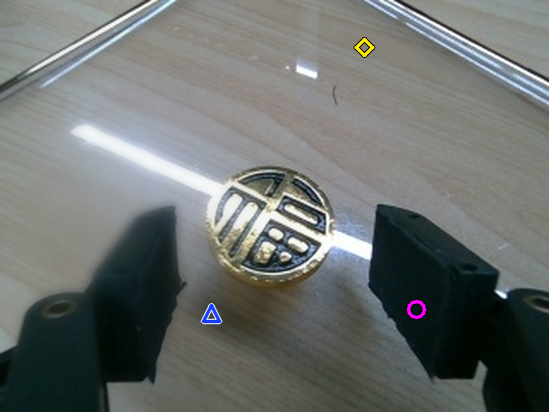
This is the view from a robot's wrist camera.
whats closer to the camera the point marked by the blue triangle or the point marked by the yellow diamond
The point marked by the blue triangle.
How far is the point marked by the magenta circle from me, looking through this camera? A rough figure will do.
79 mm.
